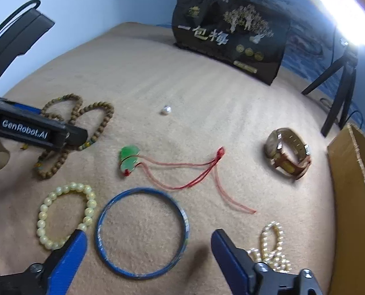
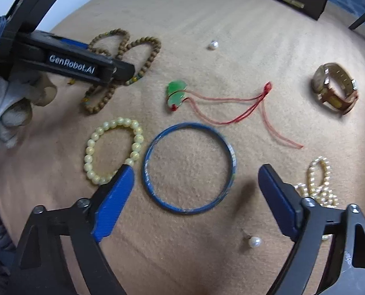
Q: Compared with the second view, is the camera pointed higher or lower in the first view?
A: higher
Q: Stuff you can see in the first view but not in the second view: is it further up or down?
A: up
